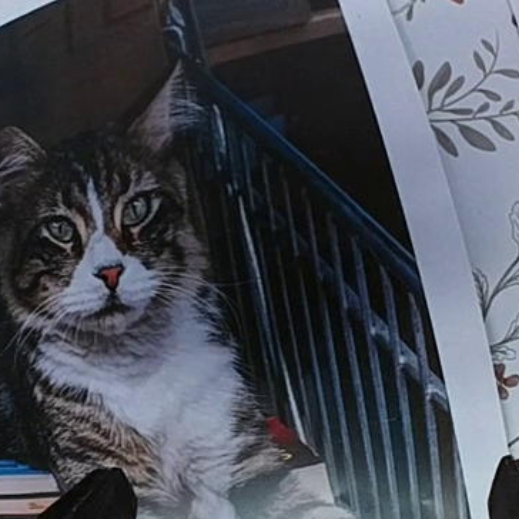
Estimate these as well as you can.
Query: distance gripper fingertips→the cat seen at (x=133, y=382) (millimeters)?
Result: 92 millimeters.
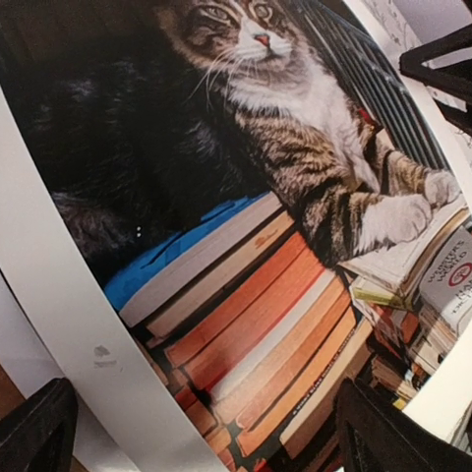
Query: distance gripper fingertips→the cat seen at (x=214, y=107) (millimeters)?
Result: 113 millimeters.
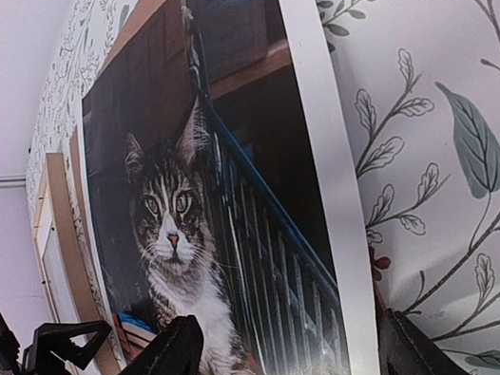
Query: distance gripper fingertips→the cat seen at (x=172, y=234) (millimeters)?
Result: 106 millimeters.
